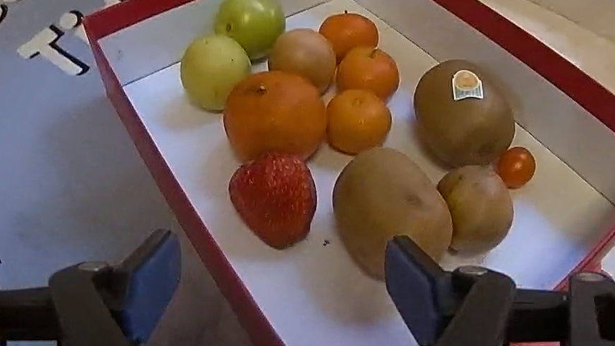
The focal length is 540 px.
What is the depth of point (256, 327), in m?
0.211
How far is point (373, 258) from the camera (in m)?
0.239
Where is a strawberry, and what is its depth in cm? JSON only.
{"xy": [272, 191], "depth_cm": 25.9}
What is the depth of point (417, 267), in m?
0.105
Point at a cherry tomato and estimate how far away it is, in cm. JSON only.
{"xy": [517, 165], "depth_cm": 27.9}
